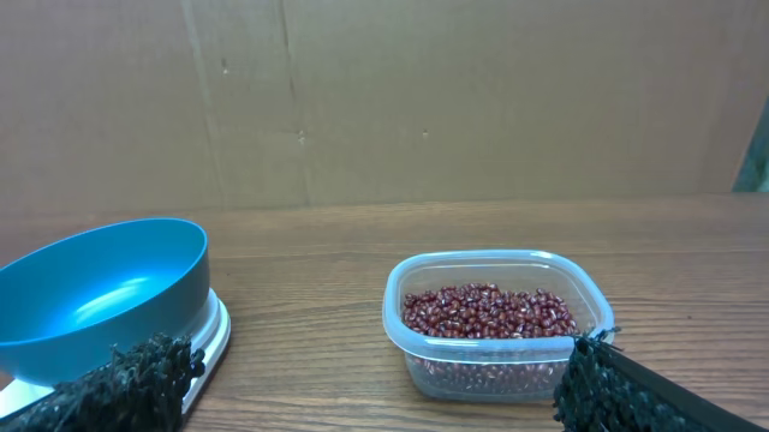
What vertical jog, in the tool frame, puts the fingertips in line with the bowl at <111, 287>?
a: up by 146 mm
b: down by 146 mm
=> b
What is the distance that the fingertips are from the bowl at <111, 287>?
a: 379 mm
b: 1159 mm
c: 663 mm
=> a
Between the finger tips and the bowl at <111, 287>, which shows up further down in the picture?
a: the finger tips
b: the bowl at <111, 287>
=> a
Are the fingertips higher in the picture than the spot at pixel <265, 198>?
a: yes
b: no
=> b
